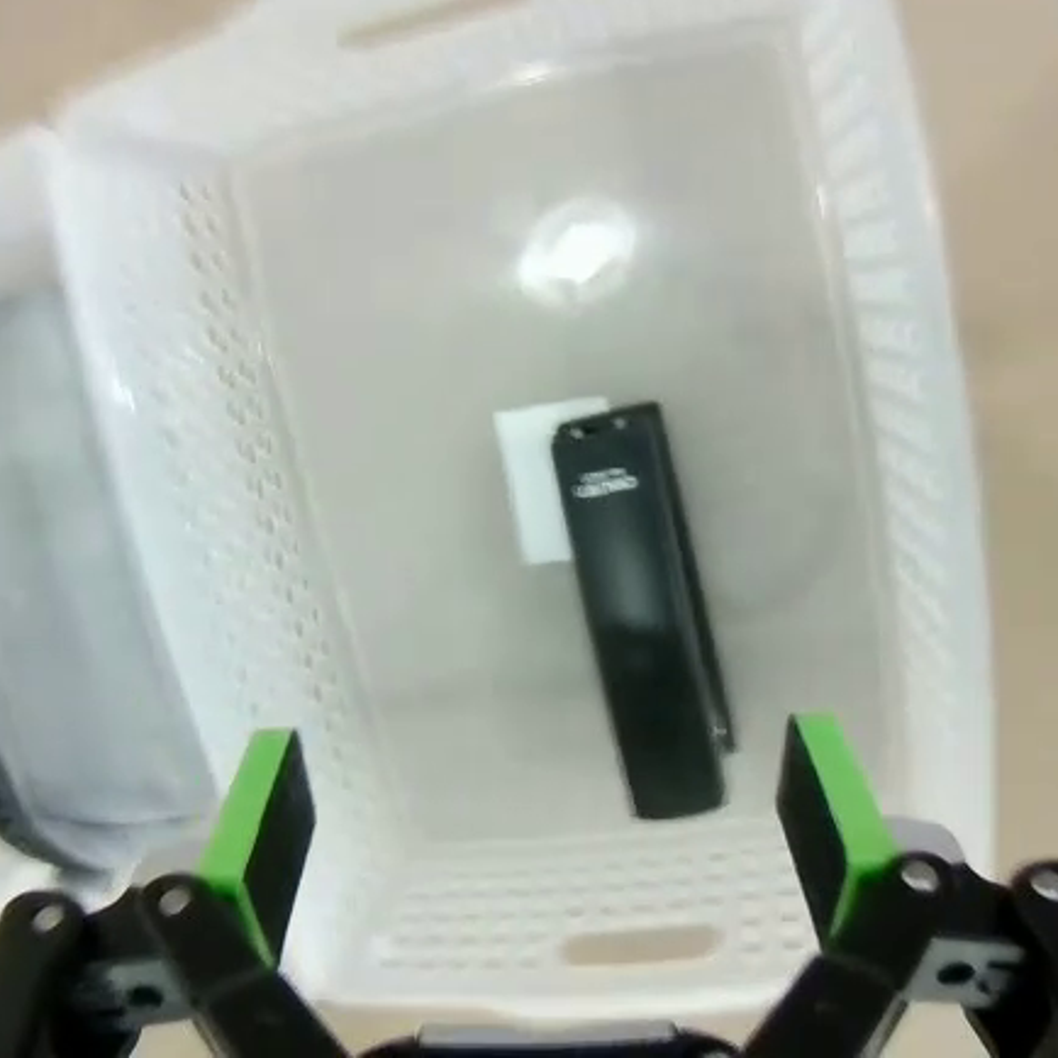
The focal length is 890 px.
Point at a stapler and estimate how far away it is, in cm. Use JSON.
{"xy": [642, 608], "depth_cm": 23.6}
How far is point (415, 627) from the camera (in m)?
0.299
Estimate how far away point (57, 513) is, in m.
0.298
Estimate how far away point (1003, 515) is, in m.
0.254
